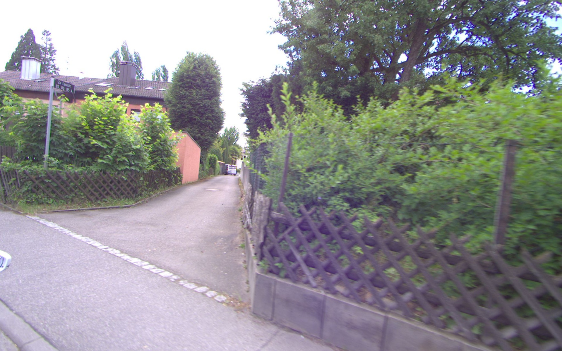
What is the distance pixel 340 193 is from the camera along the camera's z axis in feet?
11.3

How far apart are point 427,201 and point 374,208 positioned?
550 mm

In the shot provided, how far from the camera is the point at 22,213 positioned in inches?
241

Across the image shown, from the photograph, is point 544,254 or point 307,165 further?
point 307,165

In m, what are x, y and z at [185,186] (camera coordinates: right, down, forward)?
(-4.92, 0.14, 14.63)

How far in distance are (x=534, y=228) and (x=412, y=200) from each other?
1.15 metres

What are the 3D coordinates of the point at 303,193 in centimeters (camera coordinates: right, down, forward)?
(26, 11, 348)

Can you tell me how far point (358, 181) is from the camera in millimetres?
3558

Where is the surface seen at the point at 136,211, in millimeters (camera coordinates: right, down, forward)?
(-3821, 719, 7580)

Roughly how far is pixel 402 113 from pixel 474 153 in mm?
904

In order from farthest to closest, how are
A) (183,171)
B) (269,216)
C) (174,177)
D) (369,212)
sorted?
(183,171)
(174,177)
(369,212)
(269,216)

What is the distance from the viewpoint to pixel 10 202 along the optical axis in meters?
6.60

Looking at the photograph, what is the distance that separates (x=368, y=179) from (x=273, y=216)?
1338 mm

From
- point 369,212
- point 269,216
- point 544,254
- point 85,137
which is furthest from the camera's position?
point 85,137

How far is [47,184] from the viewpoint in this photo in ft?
21.9

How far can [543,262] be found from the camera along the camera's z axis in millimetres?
2113

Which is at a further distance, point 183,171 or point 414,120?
point 183,171

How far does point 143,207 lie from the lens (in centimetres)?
821

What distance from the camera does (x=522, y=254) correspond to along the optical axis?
7.36 ft

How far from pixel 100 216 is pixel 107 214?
0.79 ft

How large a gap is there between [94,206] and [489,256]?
27.1ft

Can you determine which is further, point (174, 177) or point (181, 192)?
point (174, 177)

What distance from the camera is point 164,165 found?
11.6 m
